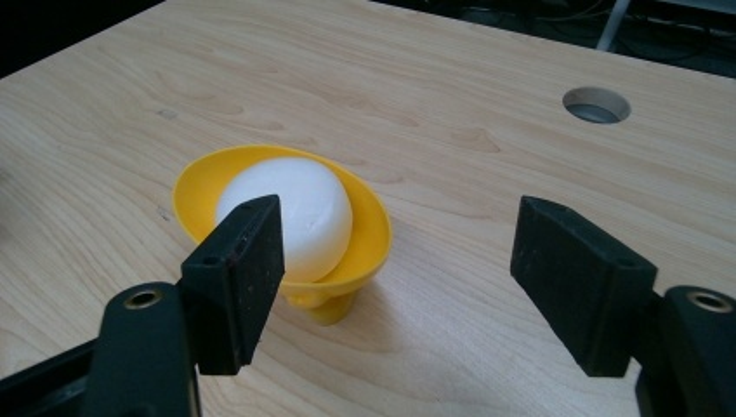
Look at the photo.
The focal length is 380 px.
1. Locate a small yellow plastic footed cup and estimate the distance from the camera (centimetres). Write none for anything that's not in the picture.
(368, 235), 18.7 cm
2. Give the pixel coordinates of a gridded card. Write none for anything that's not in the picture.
none
